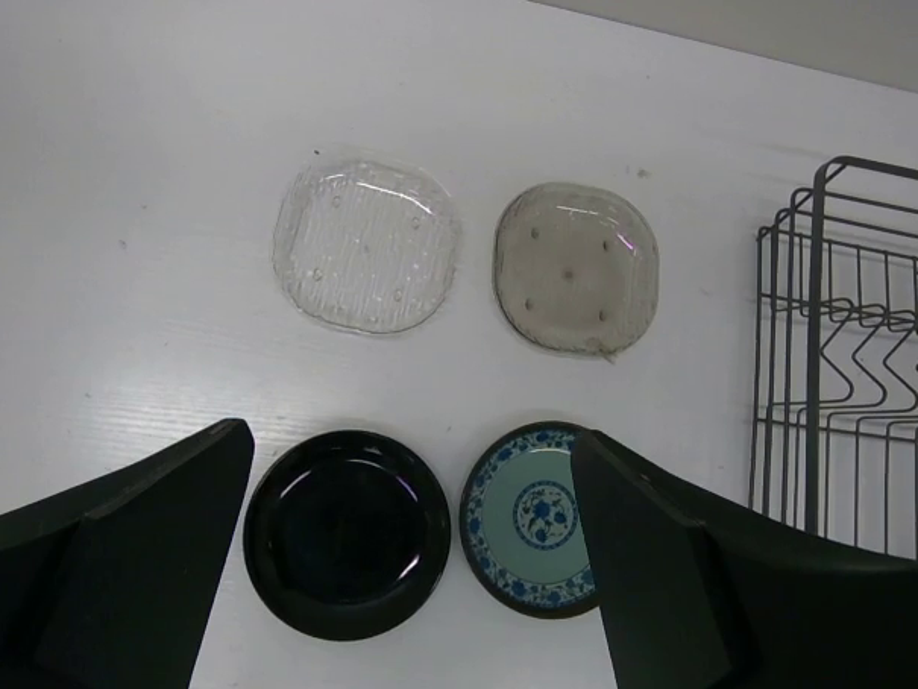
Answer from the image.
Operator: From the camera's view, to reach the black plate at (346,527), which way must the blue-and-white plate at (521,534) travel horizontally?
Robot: left
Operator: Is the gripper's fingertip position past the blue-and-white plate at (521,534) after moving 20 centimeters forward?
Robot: yes
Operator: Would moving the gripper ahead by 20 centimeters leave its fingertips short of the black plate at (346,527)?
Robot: no
